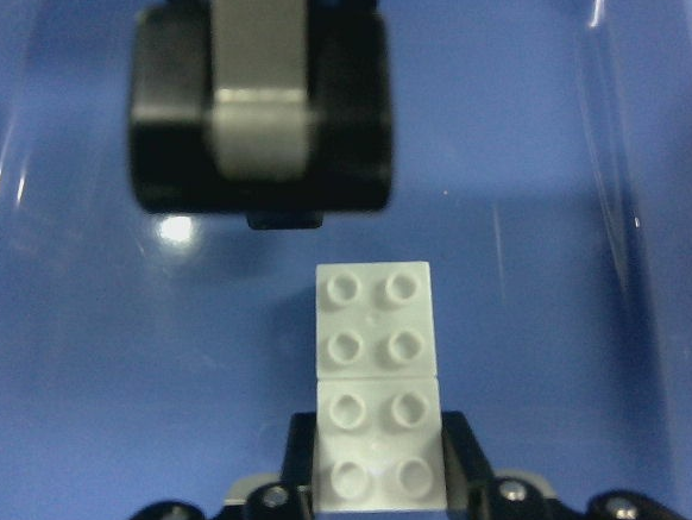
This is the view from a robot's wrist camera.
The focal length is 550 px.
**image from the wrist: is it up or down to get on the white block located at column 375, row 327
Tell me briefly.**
Nudge it up.

